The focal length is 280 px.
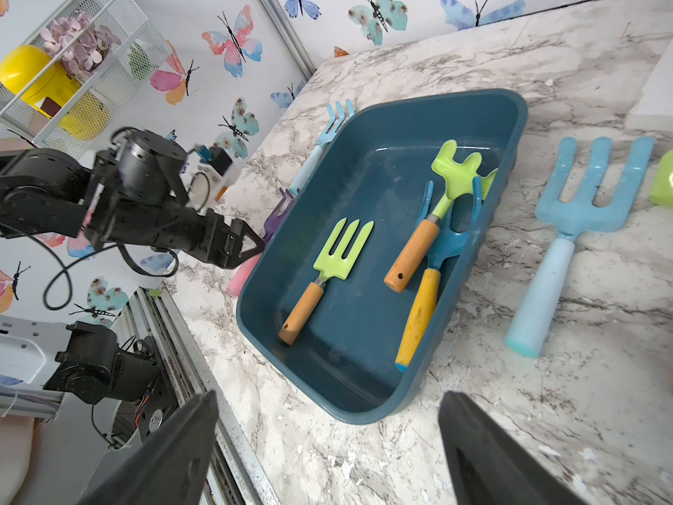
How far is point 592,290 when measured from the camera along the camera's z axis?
0.816 ft

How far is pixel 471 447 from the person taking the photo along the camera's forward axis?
0.08 meters

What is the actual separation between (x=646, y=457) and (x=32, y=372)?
1.947ft

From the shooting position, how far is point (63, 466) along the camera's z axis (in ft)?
1.60

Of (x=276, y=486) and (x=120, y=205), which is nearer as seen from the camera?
(x=120, y=205)

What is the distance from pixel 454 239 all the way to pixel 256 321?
254 mm

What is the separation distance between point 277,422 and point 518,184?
0.37 m

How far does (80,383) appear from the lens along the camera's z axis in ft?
1.18

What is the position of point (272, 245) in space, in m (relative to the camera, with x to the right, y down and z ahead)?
(-0.088, -0.008, 0.382)

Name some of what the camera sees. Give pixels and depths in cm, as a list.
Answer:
- light blue plastic fork (587, 206): 27.5 cm

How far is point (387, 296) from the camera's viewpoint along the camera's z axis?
33.4 cm

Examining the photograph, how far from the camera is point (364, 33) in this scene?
2.126 ft

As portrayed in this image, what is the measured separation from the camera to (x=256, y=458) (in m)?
0.33

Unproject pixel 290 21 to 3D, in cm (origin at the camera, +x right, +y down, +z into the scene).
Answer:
(-12.3, -56.0, 72.5)

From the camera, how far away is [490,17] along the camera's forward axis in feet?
1.62

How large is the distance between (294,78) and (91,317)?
78.3 centimetres

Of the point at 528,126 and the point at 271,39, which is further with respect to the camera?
the point at 271,39

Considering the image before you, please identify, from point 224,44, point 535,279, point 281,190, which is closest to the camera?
point 535,279
